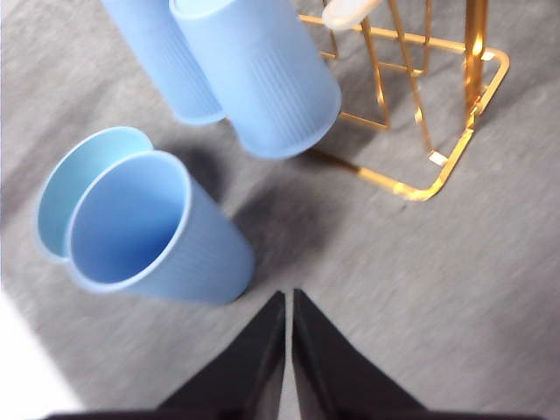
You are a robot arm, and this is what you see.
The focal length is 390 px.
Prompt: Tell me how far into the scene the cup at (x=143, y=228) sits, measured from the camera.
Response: about 11.2 inches

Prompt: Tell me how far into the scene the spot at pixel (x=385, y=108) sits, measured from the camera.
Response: about 12.3 inches

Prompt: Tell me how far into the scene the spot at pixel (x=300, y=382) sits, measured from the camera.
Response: about 4.2 inches

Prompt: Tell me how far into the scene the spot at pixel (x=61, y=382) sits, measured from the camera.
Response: about 12.8 inches

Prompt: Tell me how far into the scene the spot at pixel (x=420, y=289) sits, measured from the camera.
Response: about 9.9 inches

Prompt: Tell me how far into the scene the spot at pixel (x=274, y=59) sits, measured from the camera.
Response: about 8.8 inches

